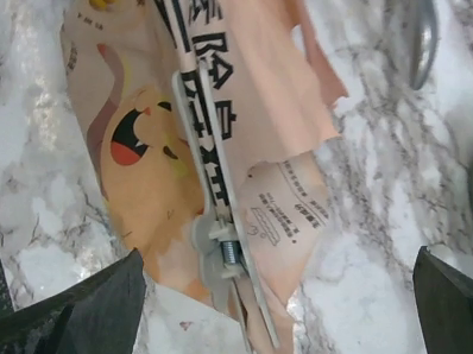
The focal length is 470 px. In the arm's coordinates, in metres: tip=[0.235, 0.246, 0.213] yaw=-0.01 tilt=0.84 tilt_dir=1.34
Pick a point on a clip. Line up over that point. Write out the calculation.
Clip: at (235, 264)
Going straight down, the gripper lands at: (240, 230)
Error right in the image ≈ -0.007 m
Error up in the image ≈ -0.010 m
Image right, in the arm's axes = (cos(yaw), sin(yaw)) = (cos(-0.01), sin(-0.01)) = (1.000, -0.010)
Image up, in the arm's axes = (-sin(yaw), cos(yaw)) = (0.010, 1.000)
Move = error right · image right + error up · image up = -0.007 · (1.000, -0.010) + (-0.010) · (0.010, 1.000) = (-0.007, -0.010) m
New position = tip + move = (0.235, 0.246) + (-0.007, -0.010) = (0.228, 0.236) m
Distance to move = √((-0.007)² + (-0.010)²) = 0.012 m
Lined up already (within 0.02 m)? 0.012 < 0.02, so yes
